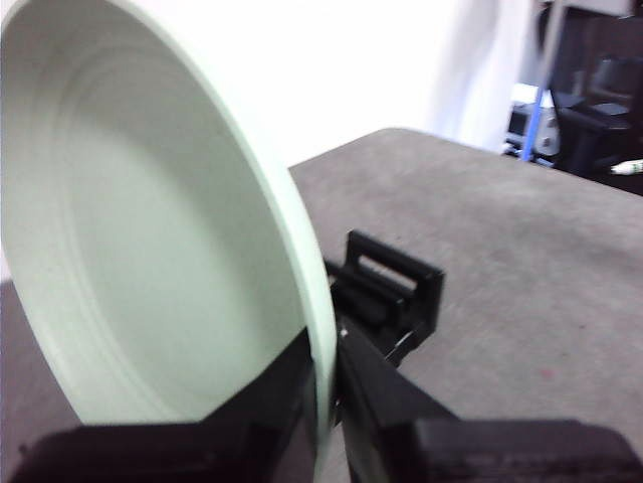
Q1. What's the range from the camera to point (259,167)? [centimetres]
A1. 9.2 cm.

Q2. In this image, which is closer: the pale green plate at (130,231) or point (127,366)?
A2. The pale green plate at (130,231).

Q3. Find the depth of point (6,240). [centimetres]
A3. 19.9 cm.

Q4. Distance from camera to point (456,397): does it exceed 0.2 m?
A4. Yes.

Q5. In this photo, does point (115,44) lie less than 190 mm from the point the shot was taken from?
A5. Yes.

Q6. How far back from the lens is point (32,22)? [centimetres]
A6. 14.4 cm.

